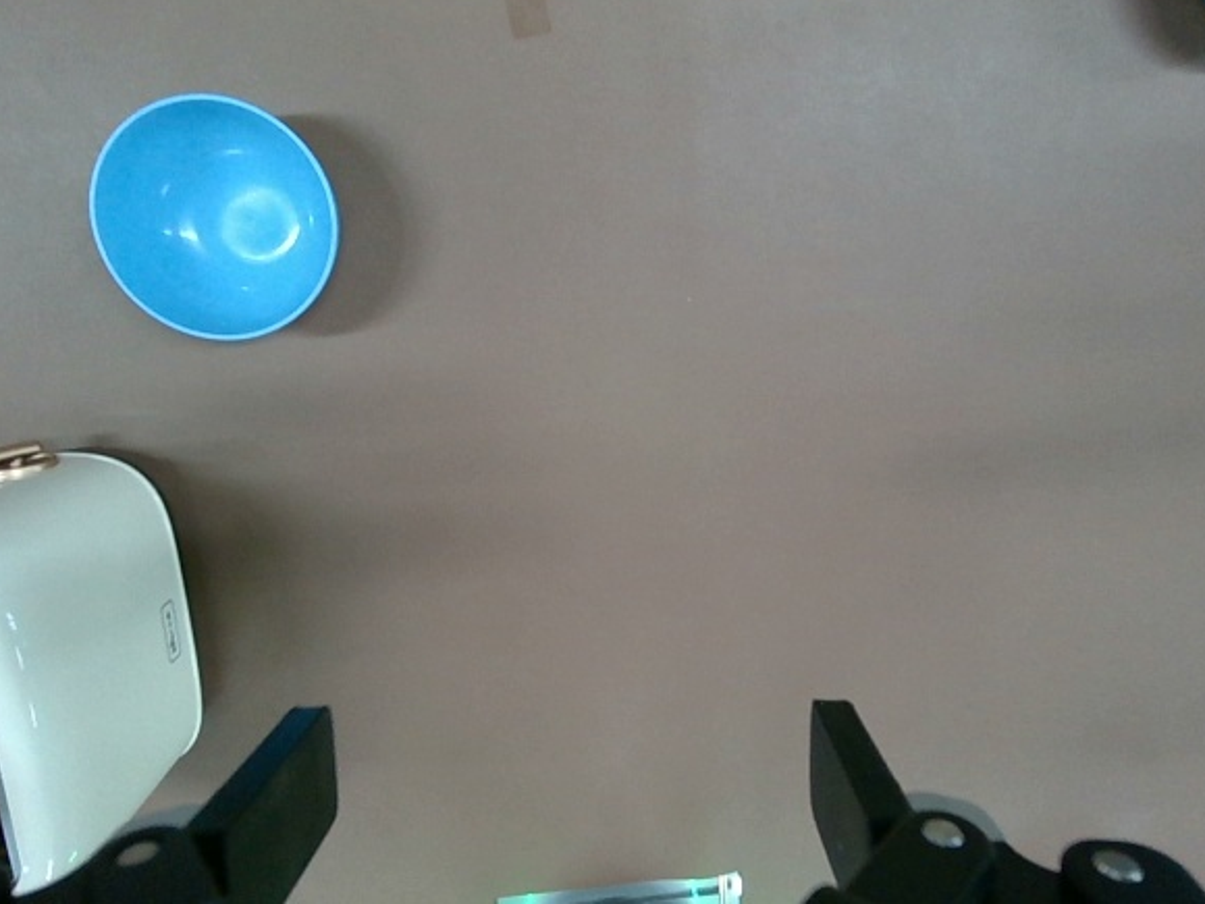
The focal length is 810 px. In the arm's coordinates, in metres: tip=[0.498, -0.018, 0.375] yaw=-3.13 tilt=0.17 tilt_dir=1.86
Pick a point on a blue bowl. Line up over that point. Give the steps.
Blue bowl: at (212, 202)
Spot straight below the gripper: (585, 365)
Error right in the image ≈ -0.223 m
Error up in the image ≈ 0.109 m
Image right, in the arm's axes = (cos(yaw), sin(yaw)) = (cos(-3.13), sin(-3.13)) = (-1.000, -0.012)
Image up, in the arm's axes = (-sin(yaw), cos(yaw)) = (0.012, -1.000)
Move = error right × image right + error up × image up = -0.223 × (-1.000, -0.012) + 0.109 × (0.012, -1.000) = (0.224, -0.106) m
Target = tip + move = (0.498, -0.018) + (0.224, -0.106) = (0.722, -0.124) m
Length of the move = √(0.224² + (-0.106)²) = 0.248 m
Lined up before the move (within 0.02 m)? 0.248 ≥ 0.02, so no
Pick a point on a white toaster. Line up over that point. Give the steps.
White toaster: at (73, 628)
Spot straight below the gripper: (585, 365)
Error right in the image ≈ -0.283 m
Error up in the image ≈ -0.117 m
Image right, in the arm's axes = (cos(yaw), sin(yaw)) = (cos(-3.13), sin(-3.13)) = (-1.000, -0.012)
Image up, in the arm's axes = (-sin(yaw), cos(yaw)) = (0.012, -1.000)
Move = error right × image right + error up × image up = -0.283 × (-1.000, -0.012) + (-0.117) × (0.012, -1.000) = (0.282, 0.120) m
Target = tip + move = (0.498, -0.018) + (0.282, 0.120) = (0.780, 0.102) m
Length of the move = √(0.282² + 0.120²) = 0.306 m
Lined up before the move (within 0.02 m)? 0.306 ≥ 0.02, so no
